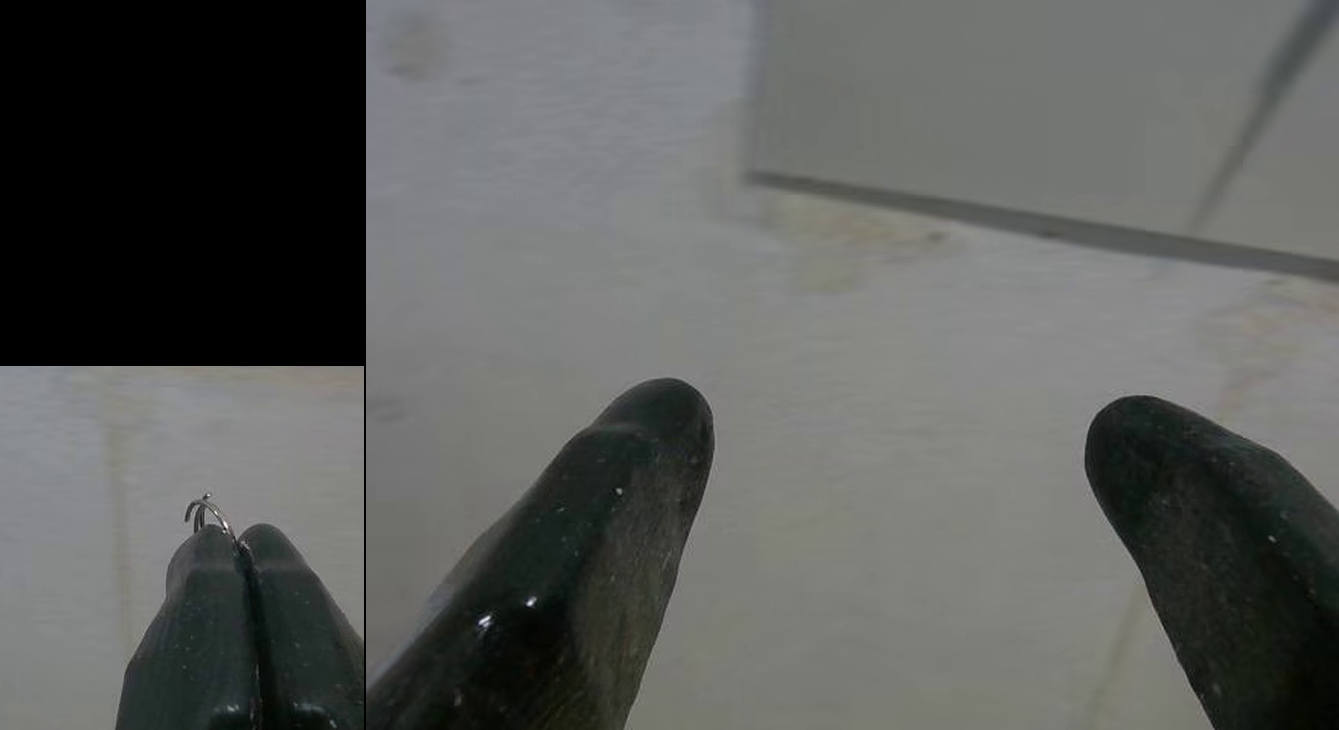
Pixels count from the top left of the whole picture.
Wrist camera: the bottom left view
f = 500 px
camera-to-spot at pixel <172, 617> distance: 6.9 cm
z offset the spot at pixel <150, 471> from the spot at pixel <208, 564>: 22.7 cm
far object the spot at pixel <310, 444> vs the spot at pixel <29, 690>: the spot at pixel <29, 690>
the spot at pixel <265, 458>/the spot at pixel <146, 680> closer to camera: the spot at pixel <146, 680>
